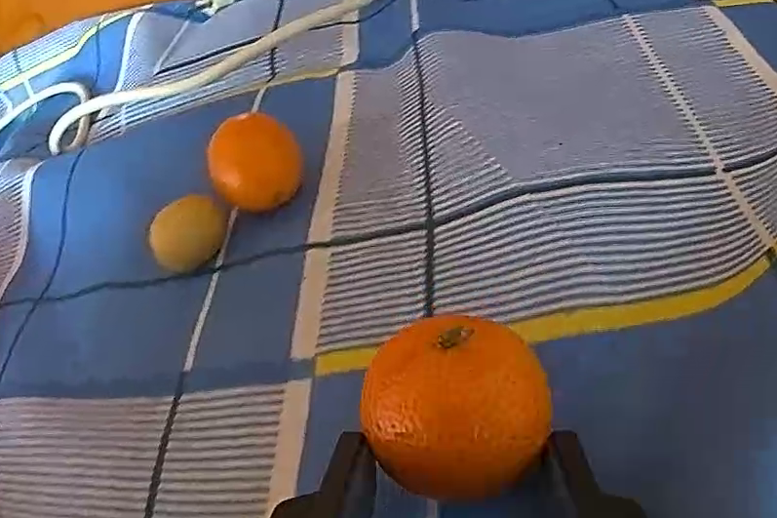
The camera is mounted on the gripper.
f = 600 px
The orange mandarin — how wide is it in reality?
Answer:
3.7 cm
